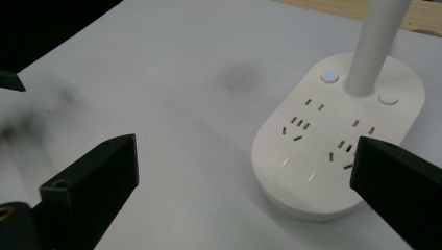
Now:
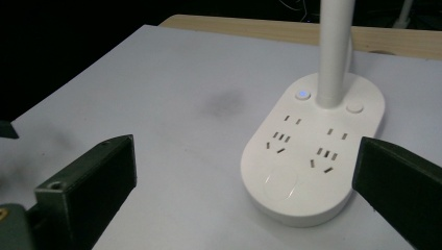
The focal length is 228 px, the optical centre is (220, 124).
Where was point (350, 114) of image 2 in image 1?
[382, 105]
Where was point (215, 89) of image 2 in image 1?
[230, 58]
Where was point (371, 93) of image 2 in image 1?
[410, 83]
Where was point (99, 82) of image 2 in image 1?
[106, 39]
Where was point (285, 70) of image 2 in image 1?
[311, 44]
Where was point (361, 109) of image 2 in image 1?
[395, 102]
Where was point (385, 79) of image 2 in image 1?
[427, 67]
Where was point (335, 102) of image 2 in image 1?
[366, 90]
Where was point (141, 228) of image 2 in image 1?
[143, 199]
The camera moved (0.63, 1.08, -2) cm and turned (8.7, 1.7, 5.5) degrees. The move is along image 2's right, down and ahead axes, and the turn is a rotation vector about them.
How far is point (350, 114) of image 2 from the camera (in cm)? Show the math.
Same point in image 1: (382, 105)
Lens distortion: small
Without the rotation = (382, 105) rotated by (-8.7, -1.7, -5.5) degrees = (370, 125)
Parallax in x = 370 - 350 = 20 px
Pixels from centre = 370 - 220 = 150 px
Depth = (focal length * move right - pixels from centre * move ahead) / parallax = (228 * 0.63 - 150 * (-2)) / 20 = (143.64 - (-300)) / 20 = 443.64 / 20 = 22.2 cm
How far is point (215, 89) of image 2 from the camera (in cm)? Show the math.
Same point in image 1: (230, 58)
Lens distortion: small
Without the rotation = (230, 58) rotated by (-8.7, -1.7, -5.5) degrees = (218, 94)
Parallax in y = 94 - 89 = 5 px, too small to triangulate
Depth ≈ 34.5 cm
